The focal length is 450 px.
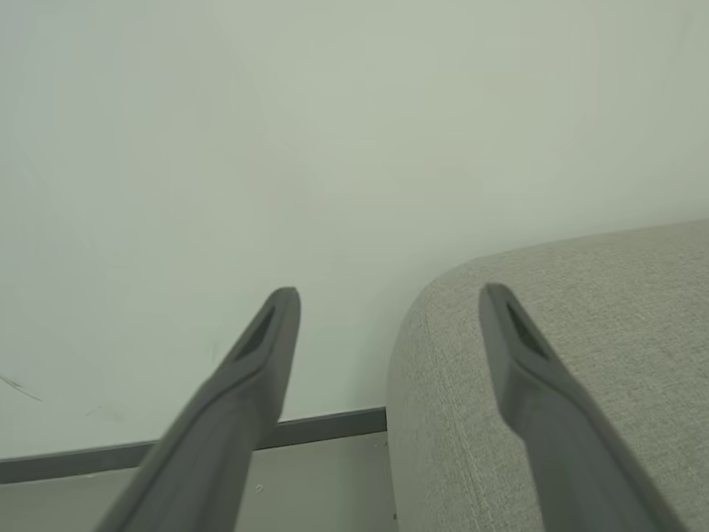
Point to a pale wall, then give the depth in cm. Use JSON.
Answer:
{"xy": [237, 140], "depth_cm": 41.6}

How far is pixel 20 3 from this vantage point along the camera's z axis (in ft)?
1.159

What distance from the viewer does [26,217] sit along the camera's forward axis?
444mm

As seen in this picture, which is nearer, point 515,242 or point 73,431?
point 515,242

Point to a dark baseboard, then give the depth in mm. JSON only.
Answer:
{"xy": [53, 465], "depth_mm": 628}

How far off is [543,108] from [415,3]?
0.481 ft

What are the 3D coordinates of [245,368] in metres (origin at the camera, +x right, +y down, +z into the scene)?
(-0.020, 0.019, 0.083)

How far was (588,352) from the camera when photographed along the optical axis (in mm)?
237

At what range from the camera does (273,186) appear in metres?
0.440

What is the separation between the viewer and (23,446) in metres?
0.614

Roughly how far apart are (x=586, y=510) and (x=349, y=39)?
388mm

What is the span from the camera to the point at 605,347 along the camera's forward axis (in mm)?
237

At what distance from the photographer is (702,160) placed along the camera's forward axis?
43.9cm

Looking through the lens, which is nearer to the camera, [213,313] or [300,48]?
[300,48]

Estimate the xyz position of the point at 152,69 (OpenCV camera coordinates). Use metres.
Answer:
(-0.166, -0.163, 0.383)

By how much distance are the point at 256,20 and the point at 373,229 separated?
0.211m

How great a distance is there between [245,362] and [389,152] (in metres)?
0.368

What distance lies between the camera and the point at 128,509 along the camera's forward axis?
5.9cm

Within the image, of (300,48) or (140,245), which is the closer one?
(300,48)
